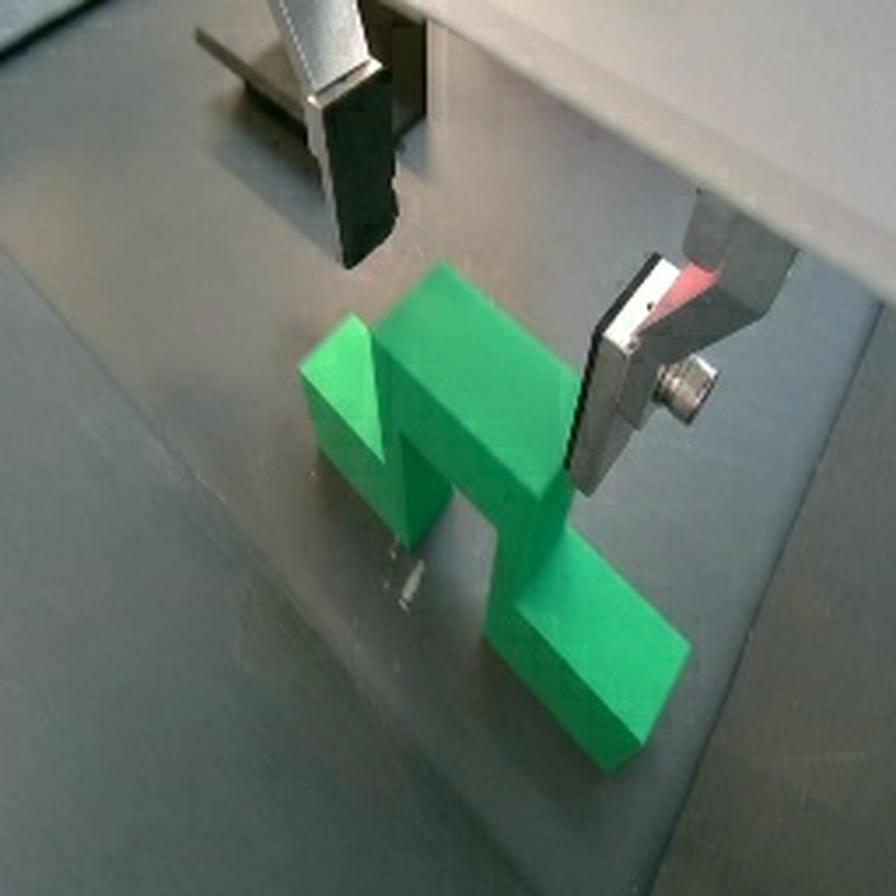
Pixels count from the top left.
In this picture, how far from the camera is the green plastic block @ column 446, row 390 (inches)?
Depth: 5.8 inches.

